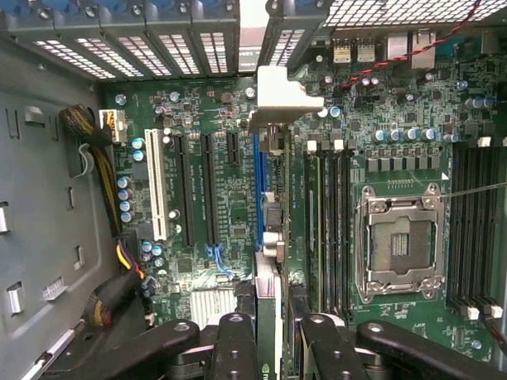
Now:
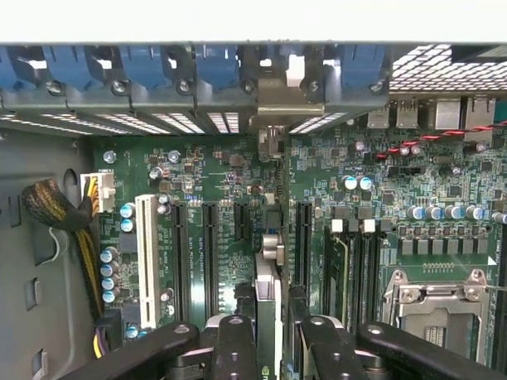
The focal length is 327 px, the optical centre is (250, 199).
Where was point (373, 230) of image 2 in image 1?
[342, 148]
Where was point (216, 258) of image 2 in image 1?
[214, 182]
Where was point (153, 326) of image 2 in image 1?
[164, 241]
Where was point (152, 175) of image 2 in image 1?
[157, 112]
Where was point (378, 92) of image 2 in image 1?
[321, 7]
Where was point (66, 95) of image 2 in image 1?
[99, 17]
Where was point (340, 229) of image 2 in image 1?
[314, 148]
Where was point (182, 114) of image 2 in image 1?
[182, 37]
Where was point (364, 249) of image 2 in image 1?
[337, 169]
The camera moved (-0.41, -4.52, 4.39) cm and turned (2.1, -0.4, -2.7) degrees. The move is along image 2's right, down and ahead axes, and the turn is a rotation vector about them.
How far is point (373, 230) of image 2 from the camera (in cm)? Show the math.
Same point in image 1: (342, 148)
Lens distortion: small
With the camera's turn undone = (342, 148) rotated by (-2.1, 0.4, 2.7) degrees = (346, 165)
Shift in y = 165 - 230 = -65 px
Pixels from centre = 165 - 199 = -34 px
Depth = (focal length * move down - pixels from centre * move ahead) / shift = (327 * (-4.52) - (-34) * 4.39) / (-65) = (-1478.04 - (-149.26)) / (-65) = -1328.78 / (-65) = 20.4 cm
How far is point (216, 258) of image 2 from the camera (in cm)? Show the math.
Same point in image 1: (214, 182)
Lens distortion: small
With the camera's turn undone = (214, 182) rotated by (-2.1, 0.4, 2.7) degrees = (217, 192)
Shift in y = 192 - 258 = -66 px
Pixels from centre = 192 - 199 = -7 px
Depth = (focal length * move down - pixels from centre * move ahead) / shift = (327 * (-4.52) - (-7) * 4.39) / (-66) = (-1478.04 - (-30.73)) / (-66) = -1447.31 / (-66) = 21.9 cm
